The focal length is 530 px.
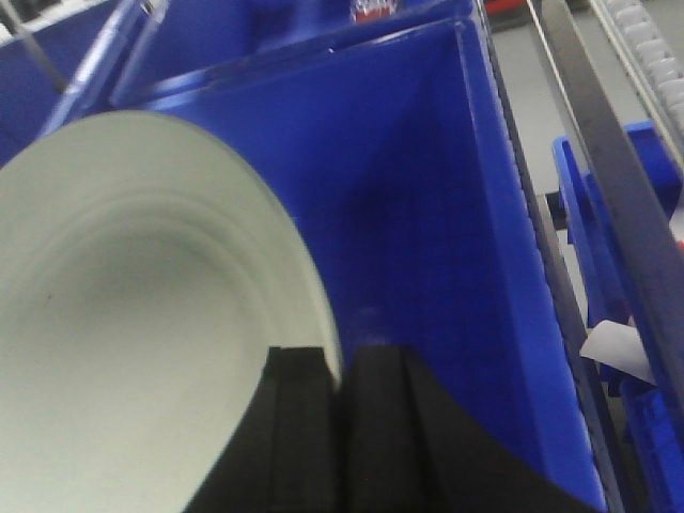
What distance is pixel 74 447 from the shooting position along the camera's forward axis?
0.574 feet

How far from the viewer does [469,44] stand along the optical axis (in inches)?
15.84

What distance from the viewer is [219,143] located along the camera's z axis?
0.477ft

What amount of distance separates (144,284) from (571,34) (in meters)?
0.585

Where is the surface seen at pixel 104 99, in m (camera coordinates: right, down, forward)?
(-0.227, -0.133, 0.512)

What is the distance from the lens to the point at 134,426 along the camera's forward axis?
0.170m

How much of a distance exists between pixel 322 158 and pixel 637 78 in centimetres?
34.6

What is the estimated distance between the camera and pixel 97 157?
0.164 m

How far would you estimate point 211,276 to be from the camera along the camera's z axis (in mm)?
167

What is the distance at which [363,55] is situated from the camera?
43.4 centimetres

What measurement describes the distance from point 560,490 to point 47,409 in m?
0.171

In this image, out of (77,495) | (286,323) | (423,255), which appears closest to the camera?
(286,323)

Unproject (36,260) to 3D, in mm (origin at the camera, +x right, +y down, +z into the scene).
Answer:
(-106, 8, 186)

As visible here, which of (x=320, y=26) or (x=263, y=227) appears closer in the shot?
(x=263, y=227)

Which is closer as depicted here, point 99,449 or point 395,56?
point 99,449

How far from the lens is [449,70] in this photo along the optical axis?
438 mm

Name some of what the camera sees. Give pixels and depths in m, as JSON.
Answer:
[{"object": "green plate", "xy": [140, 322], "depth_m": 0.175}, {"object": "large blue bin", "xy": [428, 268], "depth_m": 0.489}]

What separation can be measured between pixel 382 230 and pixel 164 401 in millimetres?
382
